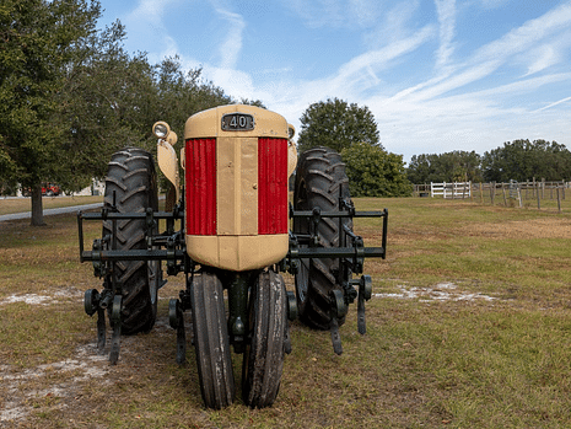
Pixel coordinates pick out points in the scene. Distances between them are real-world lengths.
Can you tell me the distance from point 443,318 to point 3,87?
10.9 metres

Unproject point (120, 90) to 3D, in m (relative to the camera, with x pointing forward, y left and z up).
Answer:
(23.86, 7.10, 5.35)

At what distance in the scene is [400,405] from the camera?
13.8 feet

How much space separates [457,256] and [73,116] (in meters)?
14.7

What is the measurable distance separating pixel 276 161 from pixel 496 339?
3299 millimetres

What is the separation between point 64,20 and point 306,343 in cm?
1685

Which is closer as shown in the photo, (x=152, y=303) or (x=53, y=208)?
(x=152, y=303)

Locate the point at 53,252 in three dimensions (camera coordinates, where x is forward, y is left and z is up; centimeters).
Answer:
(1373, 580, -95)

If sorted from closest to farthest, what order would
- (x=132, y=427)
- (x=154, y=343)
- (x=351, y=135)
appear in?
(x=132, y=427), (x=154, y=343), (x=351, y=135)

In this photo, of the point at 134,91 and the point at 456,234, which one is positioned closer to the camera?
the point at 456,234

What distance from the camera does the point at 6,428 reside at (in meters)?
3.74

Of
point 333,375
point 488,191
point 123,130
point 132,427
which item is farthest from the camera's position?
point 488,191

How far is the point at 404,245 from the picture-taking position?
48.7ft

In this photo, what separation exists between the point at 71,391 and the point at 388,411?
247 centimetres

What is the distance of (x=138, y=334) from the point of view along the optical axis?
19.9 ft

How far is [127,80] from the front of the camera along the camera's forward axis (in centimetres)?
2409

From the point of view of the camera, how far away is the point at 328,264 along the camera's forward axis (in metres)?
5.61

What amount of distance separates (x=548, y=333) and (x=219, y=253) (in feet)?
13.0

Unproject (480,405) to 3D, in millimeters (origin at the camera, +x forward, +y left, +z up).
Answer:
(4220, -1433, -1401)

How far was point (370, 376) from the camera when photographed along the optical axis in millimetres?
4794

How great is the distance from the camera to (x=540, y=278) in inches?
380

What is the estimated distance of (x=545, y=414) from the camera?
4.08 metres
